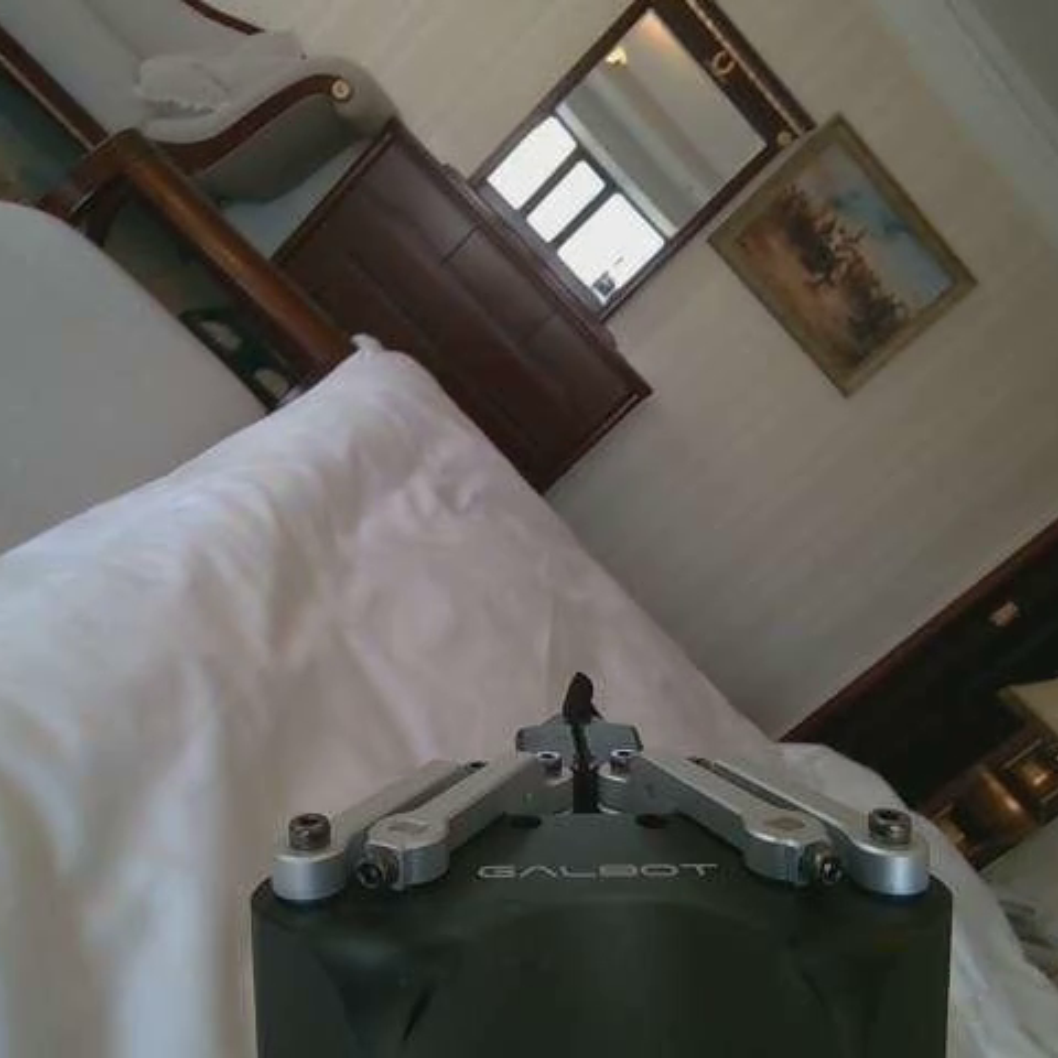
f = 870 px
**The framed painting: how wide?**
~0.8 meters.

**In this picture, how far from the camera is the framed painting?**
~3.1 meters.

